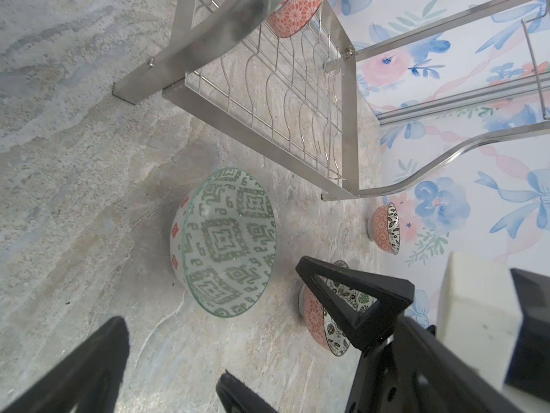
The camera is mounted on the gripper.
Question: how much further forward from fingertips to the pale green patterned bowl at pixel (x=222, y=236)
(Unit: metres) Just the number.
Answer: 0.172

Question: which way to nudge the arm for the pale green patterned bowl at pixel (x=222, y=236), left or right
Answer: left

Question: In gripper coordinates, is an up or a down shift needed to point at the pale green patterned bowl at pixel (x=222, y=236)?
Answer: down

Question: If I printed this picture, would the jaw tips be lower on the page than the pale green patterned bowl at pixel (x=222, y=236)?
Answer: yes

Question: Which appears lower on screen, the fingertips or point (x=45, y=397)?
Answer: point (x=45, y=397)

